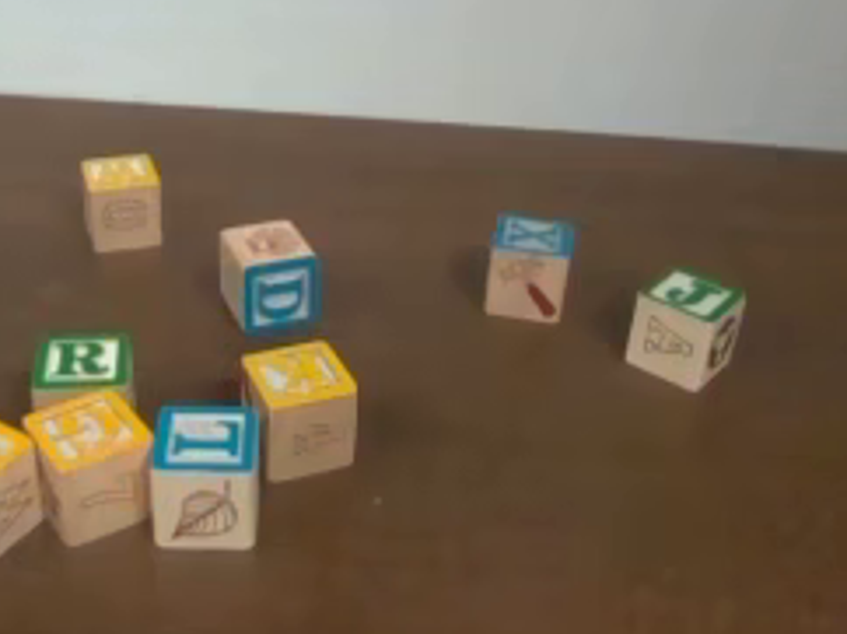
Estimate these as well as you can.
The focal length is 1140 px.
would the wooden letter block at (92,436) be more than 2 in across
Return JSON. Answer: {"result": false}
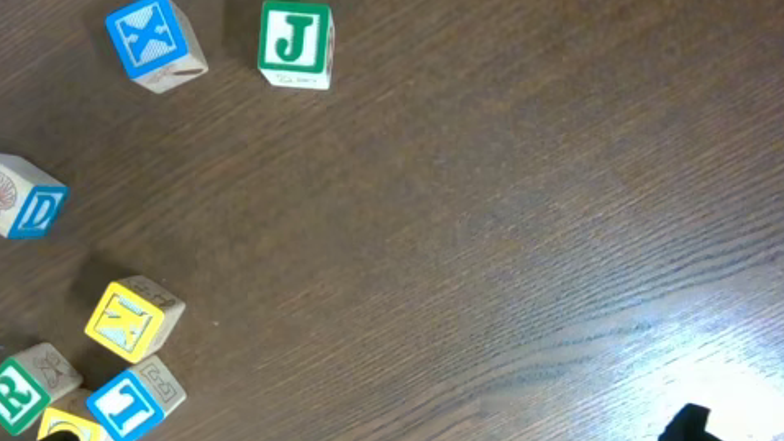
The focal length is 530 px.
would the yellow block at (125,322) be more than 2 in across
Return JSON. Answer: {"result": false}
